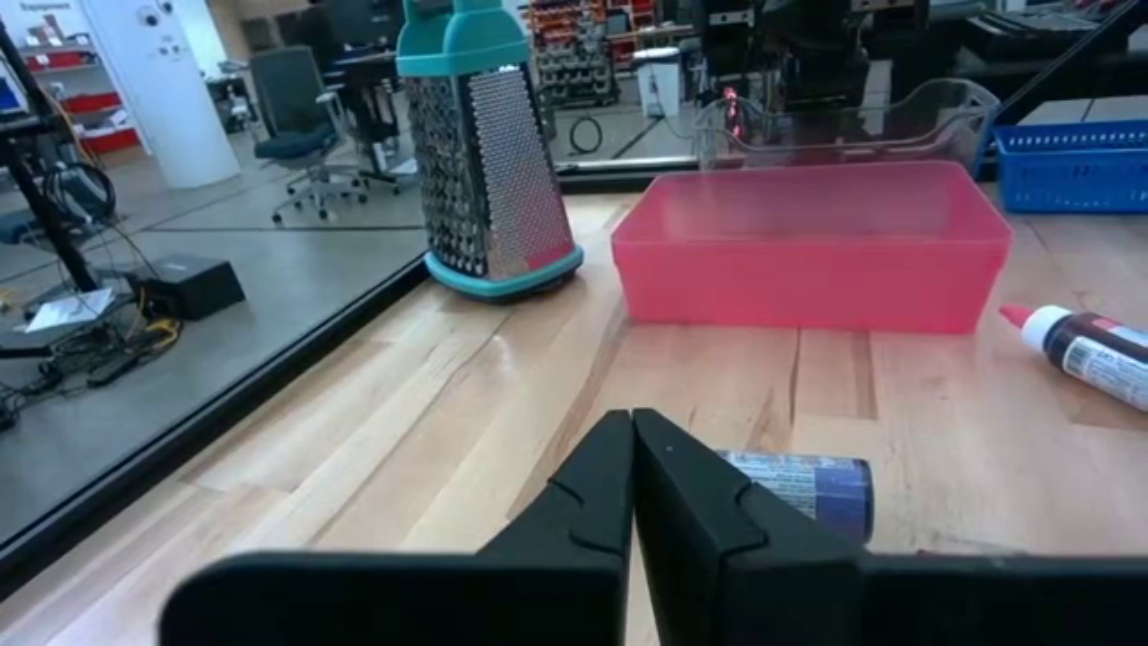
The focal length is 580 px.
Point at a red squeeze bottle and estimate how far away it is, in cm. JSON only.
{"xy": [1089, 347], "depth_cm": 30.2}
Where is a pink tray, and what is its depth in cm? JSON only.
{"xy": [854, 248], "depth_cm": 34.7}
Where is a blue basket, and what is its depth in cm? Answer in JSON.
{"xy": [1073, 164], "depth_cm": 47.7}
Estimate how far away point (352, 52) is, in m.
3.681
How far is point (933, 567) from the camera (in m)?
0.035
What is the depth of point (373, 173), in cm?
428.2
